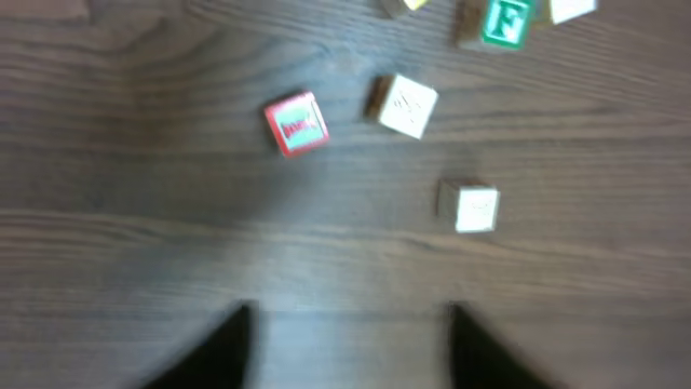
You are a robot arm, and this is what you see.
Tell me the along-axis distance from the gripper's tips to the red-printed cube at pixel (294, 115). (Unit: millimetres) 127 millimeters
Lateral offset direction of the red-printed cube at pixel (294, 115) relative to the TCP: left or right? left
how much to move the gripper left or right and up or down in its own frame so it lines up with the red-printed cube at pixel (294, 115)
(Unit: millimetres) left 29 millimeters; up 25 millimeters
